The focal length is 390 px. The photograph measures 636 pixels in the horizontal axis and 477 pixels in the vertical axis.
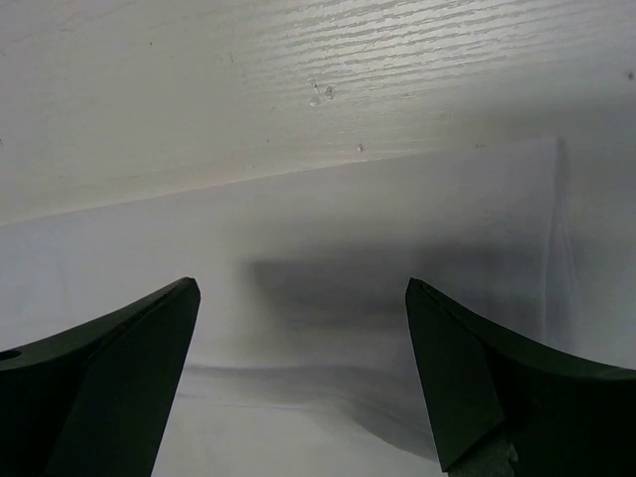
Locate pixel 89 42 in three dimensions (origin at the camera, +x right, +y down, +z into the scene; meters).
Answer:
(-0.099, -0.087, 0.166)

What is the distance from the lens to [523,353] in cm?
7.9

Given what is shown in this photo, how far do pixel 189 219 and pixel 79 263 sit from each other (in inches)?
3.42

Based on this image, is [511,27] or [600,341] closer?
[511,27]

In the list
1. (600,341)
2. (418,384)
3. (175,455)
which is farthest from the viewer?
(175,455)

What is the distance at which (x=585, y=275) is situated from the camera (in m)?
0.132

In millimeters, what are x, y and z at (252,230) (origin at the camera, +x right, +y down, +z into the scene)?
(-29, -6, 171)

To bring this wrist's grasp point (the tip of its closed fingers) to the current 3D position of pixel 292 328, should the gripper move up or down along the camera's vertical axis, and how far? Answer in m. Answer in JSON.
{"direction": "down", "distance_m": 0.023}

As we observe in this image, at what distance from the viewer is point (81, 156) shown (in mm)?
190

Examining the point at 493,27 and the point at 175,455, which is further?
the point at 175,455

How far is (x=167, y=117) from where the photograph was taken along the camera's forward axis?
16.6cm

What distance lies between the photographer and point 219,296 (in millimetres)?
192

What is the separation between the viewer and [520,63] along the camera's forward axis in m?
0.118

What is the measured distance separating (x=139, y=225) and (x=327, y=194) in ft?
0.332

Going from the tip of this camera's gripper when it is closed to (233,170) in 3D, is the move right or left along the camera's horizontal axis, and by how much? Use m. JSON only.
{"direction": "left", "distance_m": 0.030}

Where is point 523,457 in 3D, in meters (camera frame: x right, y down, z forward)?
(0.037, 0.039, 0.070)

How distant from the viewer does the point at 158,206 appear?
185 millimetres

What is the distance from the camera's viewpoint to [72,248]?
216 millimetres

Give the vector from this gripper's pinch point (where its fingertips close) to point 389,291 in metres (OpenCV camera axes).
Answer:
(0.035, 0.003, 0.010)

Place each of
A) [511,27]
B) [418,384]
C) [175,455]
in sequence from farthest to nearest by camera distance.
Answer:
[175,455]
[418,384]
[511,27]

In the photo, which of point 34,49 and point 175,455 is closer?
point 34,49

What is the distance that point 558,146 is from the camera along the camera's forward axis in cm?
12.2

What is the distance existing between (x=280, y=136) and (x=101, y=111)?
3.55 inches

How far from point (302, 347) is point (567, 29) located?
6.11 inches

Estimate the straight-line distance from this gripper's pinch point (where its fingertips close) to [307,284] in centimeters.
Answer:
2.2

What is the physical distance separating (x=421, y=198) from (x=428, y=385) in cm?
6.4

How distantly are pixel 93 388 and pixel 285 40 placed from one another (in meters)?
0.124
